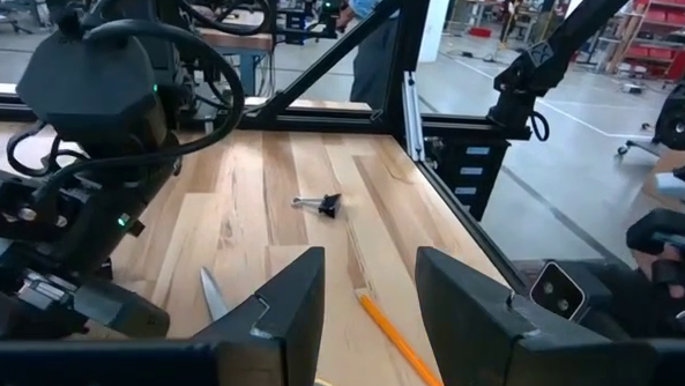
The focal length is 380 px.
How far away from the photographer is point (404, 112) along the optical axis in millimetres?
623

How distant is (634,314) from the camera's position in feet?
0.94

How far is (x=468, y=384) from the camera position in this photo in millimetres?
75

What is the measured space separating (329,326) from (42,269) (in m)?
0.19

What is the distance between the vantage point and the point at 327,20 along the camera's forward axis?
1692 millimetres

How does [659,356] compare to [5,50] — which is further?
[5,50]

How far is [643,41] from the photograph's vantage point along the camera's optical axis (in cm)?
521.0

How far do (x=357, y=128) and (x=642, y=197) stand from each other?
288.9cm

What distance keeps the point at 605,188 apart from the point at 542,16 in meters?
3.43

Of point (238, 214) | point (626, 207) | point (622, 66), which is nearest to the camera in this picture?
point (238, 214)

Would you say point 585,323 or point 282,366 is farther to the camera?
point 585,323

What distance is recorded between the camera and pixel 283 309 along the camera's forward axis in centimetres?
6.8

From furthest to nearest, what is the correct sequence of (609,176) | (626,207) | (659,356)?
(609,176), (626,207), (659,356)

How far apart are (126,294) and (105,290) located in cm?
1.1

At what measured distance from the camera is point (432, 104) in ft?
11.79

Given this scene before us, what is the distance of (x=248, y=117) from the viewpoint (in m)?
0.61

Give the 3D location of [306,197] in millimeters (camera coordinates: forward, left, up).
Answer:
(455, 43, -5)

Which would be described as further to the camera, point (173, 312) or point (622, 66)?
point (622, 66)

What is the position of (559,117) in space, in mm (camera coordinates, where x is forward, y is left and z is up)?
(4145, -2414, 841)

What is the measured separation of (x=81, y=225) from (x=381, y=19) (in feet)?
1.67

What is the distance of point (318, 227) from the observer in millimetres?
404

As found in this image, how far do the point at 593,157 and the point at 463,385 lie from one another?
380.3 centimetres

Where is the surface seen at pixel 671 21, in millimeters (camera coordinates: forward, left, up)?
(5040, -4437, 2312)
